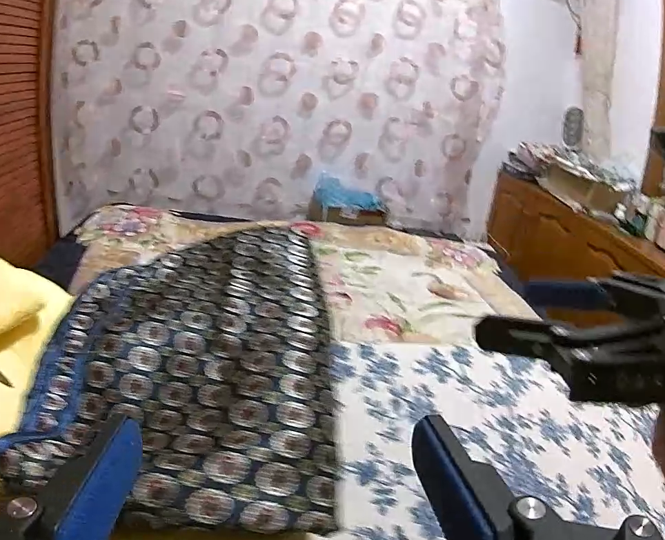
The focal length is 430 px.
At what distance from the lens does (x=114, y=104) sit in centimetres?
173.6

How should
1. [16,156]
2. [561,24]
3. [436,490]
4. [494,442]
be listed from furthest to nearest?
[561,24] > [16,156] > [494,442] > [436,490]

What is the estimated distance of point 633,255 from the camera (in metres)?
1.35

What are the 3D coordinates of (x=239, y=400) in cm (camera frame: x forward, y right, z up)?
(20.3, -4.6, -6.5)

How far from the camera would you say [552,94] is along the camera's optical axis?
6.935ft

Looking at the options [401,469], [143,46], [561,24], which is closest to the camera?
[401,469]

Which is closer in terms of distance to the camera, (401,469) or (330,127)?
(401,469)

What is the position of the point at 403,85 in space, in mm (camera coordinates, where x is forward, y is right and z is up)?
(1977, 375, 923)

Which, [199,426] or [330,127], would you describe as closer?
[199,426]

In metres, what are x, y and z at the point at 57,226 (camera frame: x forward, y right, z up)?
(1.079, -0.808, 0.150)

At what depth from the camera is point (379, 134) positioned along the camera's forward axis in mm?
2061

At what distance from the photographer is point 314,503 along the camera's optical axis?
0.16 meters

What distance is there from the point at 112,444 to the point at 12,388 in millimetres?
441

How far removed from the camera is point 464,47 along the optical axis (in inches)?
76.02

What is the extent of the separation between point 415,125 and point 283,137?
667mm

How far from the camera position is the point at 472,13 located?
6.084 ft

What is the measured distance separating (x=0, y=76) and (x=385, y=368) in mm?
976

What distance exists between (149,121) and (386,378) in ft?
6.17

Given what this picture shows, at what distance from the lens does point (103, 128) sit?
177.0cm

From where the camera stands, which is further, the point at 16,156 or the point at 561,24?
the point at 561,24

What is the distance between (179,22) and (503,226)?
76.59 inches

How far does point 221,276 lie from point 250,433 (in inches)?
6.54

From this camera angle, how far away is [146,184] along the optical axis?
192.5 cm
